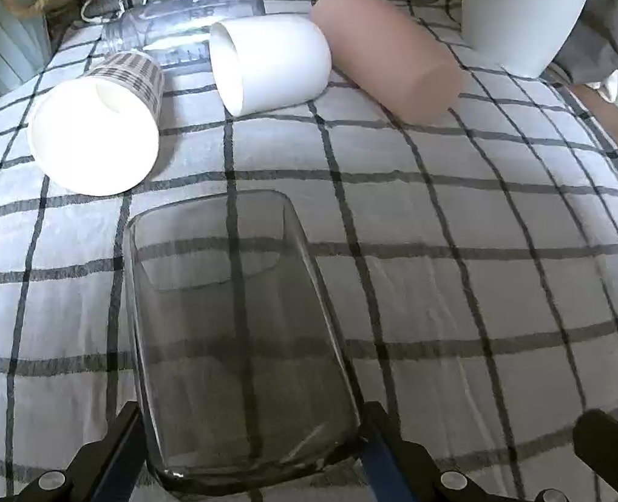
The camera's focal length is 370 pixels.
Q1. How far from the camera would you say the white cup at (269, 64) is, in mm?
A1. roughly 199 millimetres

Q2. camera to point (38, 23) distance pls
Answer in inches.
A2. roughly 10.4 inches

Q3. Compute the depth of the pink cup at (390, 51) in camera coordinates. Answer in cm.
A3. roughly 21.5 centimetres

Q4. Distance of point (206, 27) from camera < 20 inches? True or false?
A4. true

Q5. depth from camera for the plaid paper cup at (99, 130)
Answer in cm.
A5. roughly 16.4 centimetres

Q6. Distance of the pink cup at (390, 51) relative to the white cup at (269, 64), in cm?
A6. roughly 8.0 centimetres

